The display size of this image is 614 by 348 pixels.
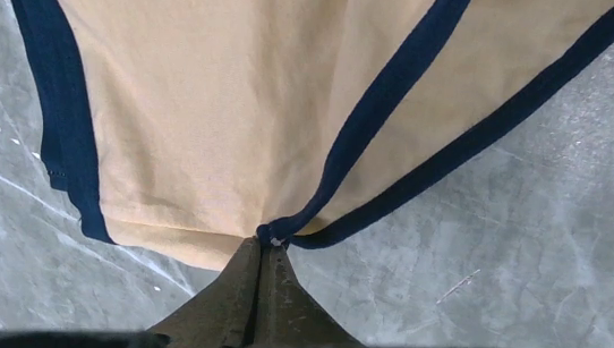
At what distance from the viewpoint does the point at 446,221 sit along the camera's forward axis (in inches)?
6.54

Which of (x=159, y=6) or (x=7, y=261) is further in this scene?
(x=7, y=261)

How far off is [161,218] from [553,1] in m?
0.14

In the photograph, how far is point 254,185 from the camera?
166 mm

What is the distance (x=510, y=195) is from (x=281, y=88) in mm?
79

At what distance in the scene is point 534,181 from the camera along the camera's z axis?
0.503 ft

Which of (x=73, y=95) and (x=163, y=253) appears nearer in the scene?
(x=73, y=95)

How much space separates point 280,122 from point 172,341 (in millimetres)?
94

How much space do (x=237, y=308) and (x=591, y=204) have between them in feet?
0.39

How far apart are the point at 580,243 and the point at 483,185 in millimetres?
36

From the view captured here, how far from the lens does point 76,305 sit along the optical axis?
0.759 feet

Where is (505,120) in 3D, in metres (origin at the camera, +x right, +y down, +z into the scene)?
(0.058, -0.015, 0.146)

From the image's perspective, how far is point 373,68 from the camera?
0.14 meters

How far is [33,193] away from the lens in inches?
8.16

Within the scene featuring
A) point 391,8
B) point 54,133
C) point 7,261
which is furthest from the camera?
point 7,261

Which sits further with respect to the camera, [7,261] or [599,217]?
[7,261]

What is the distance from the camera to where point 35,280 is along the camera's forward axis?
23.1 centimetres

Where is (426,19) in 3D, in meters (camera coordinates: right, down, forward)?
(0.032, -0.041, 0.134)

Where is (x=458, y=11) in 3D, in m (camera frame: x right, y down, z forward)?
(0.041, -0.044, 0.135)

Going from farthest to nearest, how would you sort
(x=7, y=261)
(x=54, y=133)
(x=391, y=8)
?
(x=7, y=261)
(x=54, y=133)
(x=391, y=8)

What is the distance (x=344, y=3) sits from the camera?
137mm

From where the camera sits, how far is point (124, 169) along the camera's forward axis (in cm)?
17.7
